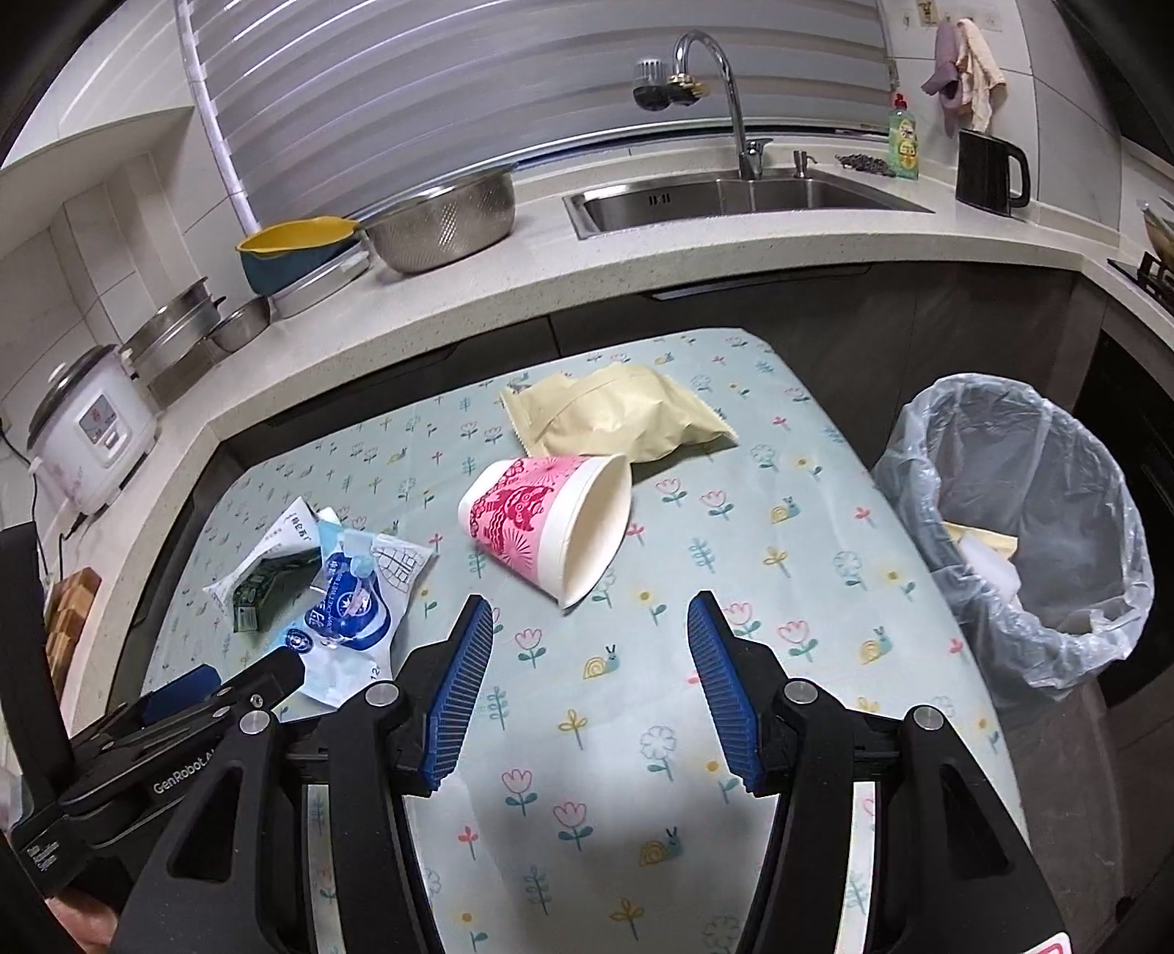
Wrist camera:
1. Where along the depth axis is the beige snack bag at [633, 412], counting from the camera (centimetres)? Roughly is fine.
~27 centimetres
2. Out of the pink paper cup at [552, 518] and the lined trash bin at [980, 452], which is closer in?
The pink paper cup
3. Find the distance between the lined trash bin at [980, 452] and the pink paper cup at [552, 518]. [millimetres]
~394 millimetres
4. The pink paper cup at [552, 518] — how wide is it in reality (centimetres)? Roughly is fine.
~9 centimetres
